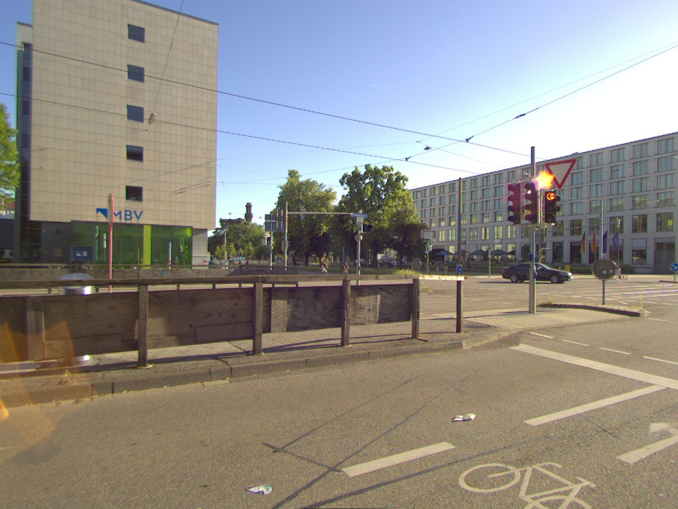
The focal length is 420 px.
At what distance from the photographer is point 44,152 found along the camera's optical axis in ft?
108

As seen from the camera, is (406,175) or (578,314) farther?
(406,175)

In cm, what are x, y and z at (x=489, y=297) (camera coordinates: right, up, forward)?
(565, -157, 1562)

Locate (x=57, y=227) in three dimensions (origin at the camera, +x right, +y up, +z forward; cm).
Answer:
(-2240, 209, 3350)

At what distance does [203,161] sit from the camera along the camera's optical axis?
3879cm

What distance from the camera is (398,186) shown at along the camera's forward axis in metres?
66.3

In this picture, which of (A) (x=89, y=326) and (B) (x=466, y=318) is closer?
(A) (x=89, y=326)

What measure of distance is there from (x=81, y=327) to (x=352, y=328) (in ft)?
15.6

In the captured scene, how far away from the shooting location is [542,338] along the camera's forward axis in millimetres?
7765

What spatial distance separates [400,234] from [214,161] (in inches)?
1117

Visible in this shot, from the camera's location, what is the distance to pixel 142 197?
36250 mm

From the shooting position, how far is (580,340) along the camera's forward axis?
770 cm

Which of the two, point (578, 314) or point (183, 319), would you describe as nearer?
point (183, 319)

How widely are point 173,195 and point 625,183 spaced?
3063 inches

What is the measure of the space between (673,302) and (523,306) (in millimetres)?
6514

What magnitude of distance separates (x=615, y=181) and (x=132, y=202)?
81.6m

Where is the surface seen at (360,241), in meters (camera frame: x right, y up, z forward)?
(3.69, 2.16, 71.53)

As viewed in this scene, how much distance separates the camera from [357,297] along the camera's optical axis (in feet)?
21.8

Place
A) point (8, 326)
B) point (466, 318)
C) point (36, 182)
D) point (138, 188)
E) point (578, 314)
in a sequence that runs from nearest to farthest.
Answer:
point (8, 326) < point (466, 318) < point (578, 314) < point (36, 182) < point (138, 188)

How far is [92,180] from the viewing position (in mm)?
34436

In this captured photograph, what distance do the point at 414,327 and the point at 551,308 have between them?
6.42 m

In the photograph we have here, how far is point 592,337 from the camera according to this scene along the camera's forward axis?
7.88 metres

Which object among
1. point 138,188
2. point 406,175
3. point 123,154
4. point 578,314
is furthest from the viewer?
point 406,175
